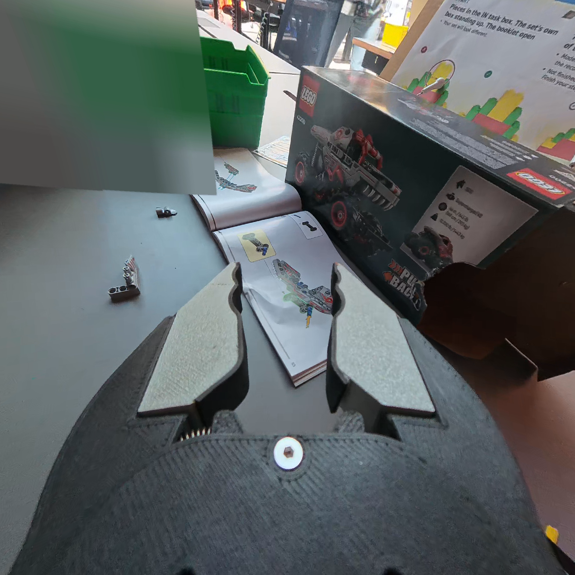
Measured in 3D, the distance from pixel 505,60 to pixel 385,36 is 246.6cm.
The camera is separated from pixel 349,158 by 23.9cm.
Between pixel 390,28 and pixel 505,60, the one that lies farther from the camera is pixel 390,28.
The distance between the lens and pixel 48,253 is 23.3cm.
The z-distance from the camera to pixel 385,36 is 190.2cm.
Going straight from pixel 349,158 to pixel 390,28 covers 255.9cm.
